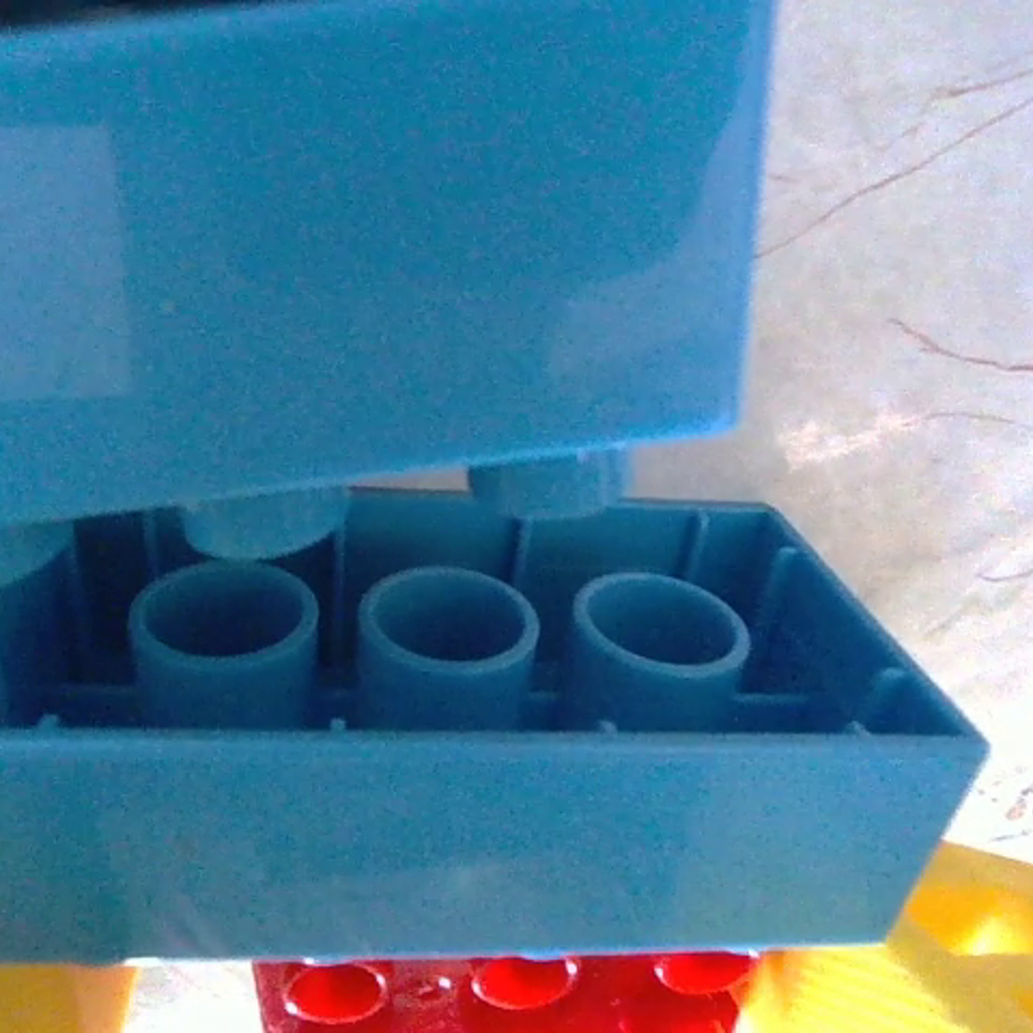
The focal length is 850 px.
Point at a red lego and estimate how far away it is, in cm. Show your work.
Location: (633, 991)
Endpoints: (259, 993), (743, 993)
Size in the image = 743 - 259 = 484 px
Actual size ≈ 4.5 cm
Distance = focal length * actual size / size in the image = 850 * 4.5 / 484 = 7.9 cm
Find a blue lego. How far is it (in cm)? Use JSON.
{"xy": [341, 808], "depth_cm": 4.8}
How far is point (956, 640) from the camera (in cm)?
8.8
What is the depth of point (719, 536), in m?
0.075
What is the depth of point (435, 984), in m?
0.070
